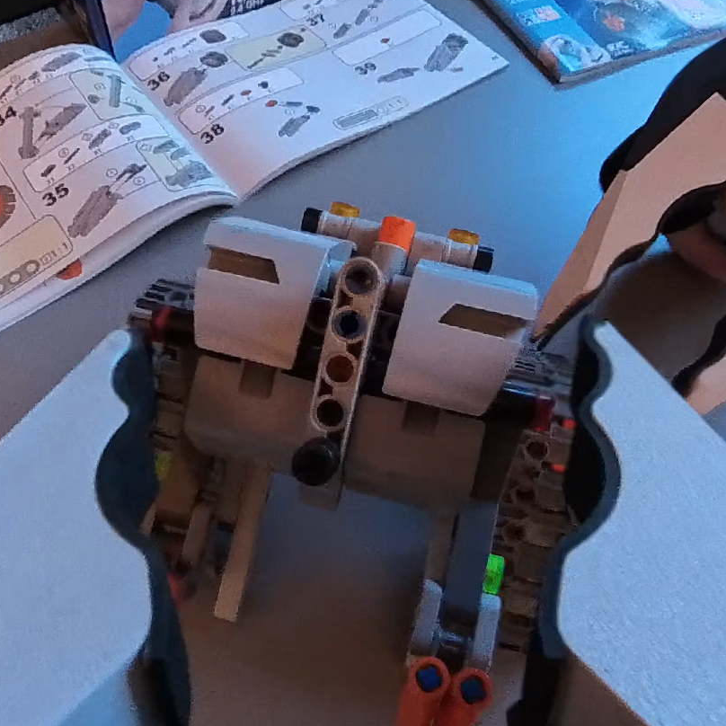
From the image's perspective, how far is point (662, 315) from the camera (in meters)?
0.328

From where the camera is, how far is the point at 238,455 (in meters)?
0.143

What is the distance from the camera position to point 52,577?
0.079m

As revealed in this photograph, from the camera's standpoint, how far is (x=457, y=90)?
1.335 ft

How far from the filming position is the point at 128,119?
0.356 metres
